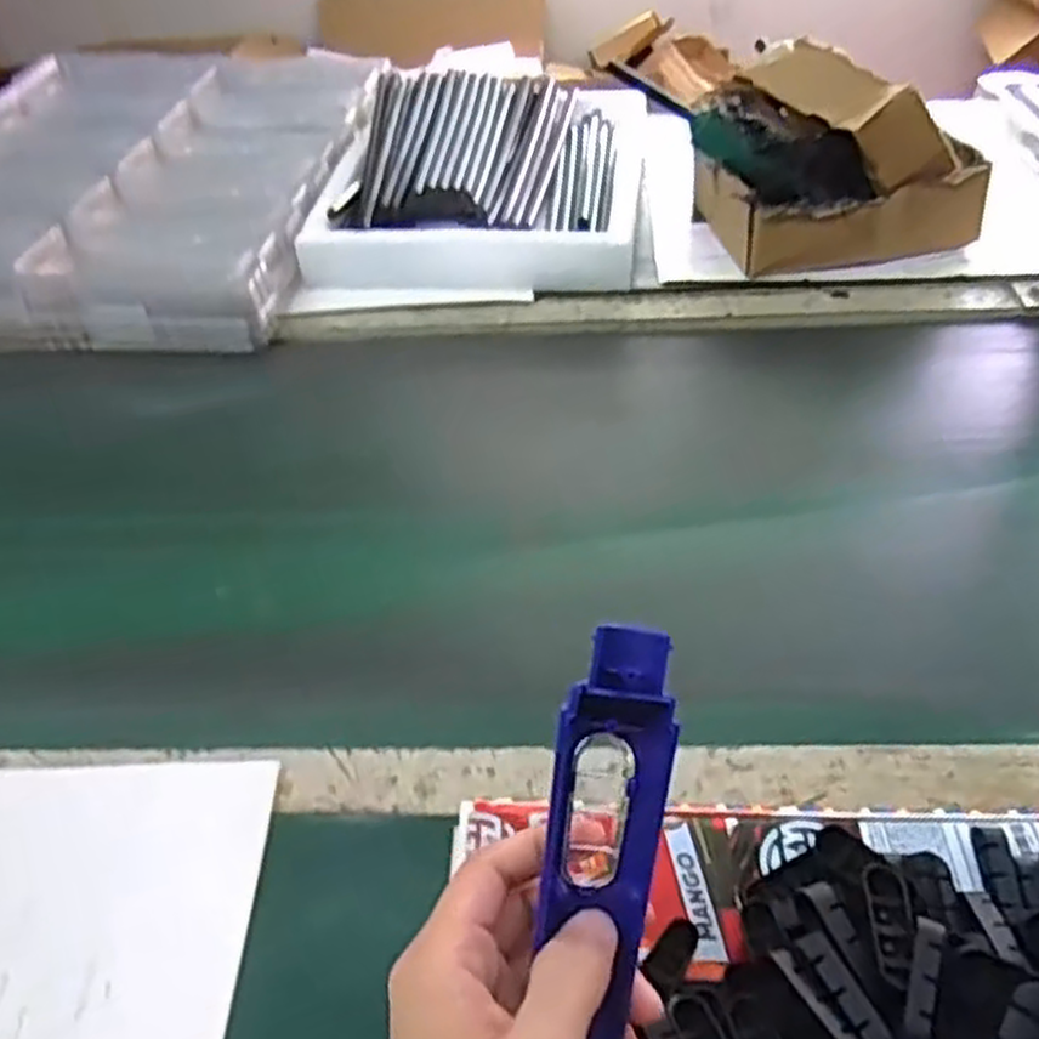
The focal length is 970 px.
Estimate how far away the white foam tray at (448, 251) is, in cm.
94.6
